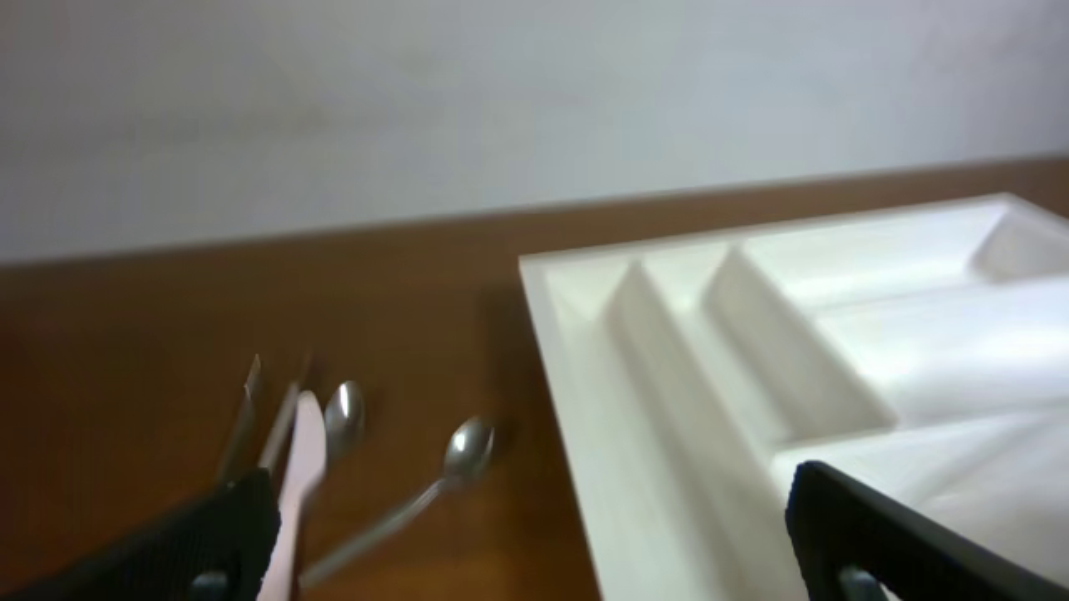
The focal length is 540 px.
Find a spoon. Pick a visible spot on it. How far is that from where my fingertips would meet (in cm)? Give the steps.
Where the fingertips would meet: at (530, 494), depth ≈ 9.5 cm
Spoon: at (343, 416), depth ≈ 35.5 cm
Ahead = object depth − fingertip depth = 35.5 − 9.5 = 26.0 cm
Right of the fingertips ≈ -12.5 cm
Down from the fingertips ≈ 4.1 cm
Straight-line distance = √(ahead² + right² + down²) = √(26.0² + (-12.5)² + 4.1²) = 29.1 cm
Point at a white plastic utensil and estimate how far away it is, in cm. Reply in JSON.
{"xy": [306, 468], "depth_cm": 33.5}
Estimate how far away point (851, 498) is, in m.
0.078
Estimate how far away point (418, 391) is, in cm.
39.2
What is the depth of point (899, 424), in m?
0.286
